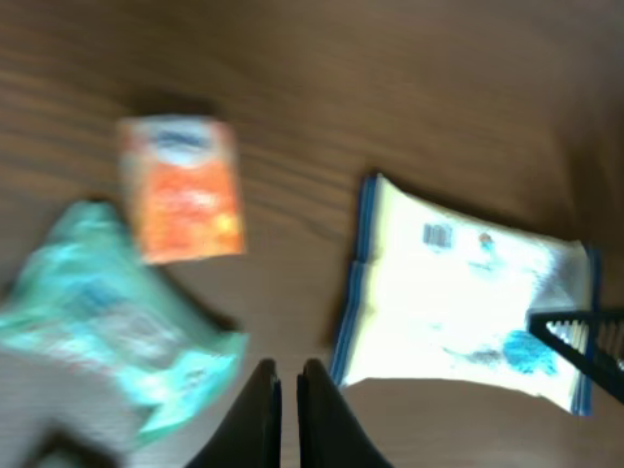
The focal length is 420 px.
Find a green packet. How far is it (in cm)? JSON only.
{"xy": [95, 313], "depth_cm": 19.8}
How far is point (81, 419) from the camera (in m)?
0.23
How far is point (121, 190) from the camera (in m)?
0.23
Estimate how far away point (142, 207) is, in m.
0.21
